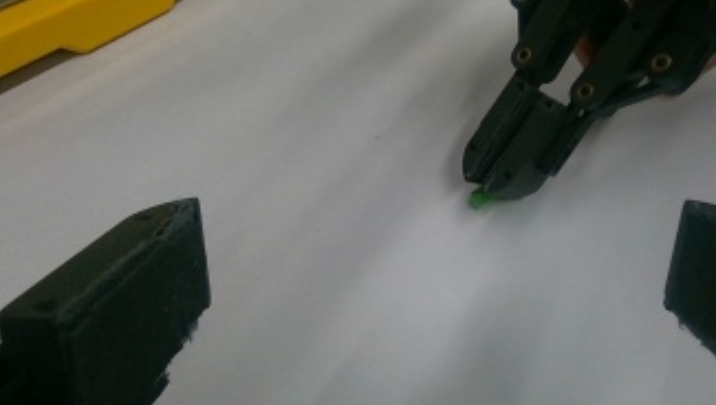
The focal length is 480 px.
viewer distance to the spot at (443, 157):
20 cm
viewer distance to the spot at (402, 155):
20 cm
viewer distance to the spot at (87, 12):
21 cm
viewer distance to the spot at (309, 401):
14 cm
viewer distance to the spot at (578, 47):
17 cm
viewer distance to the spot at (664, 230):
18 cm
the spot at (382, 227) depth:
18 cm
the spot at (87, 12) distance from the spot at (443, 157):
17 cm
